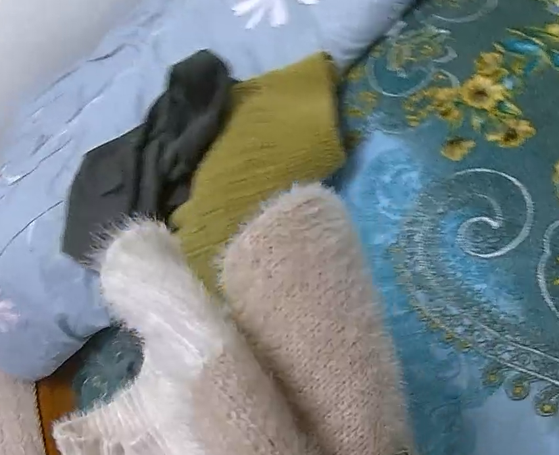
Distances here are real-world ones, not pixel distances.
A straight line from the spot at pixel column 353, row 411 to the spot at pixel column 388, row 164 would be 372 mm long.
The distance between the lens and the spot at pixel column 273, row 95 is 484 mm.
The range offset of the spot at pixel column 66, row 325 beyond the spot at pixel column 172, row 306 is 718 mm.
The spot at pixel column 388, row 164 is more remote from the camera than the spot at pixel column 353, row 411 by 340 mm.
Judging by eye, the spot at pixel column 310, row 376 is 90 mm from the camera.
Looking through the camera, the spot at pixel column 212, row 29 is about 701 mm away.
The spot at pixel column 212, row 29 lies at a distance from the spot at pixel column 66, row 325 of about 687 mm.
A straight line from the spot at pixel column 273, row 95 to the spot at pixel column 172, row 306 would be 430 mm long.
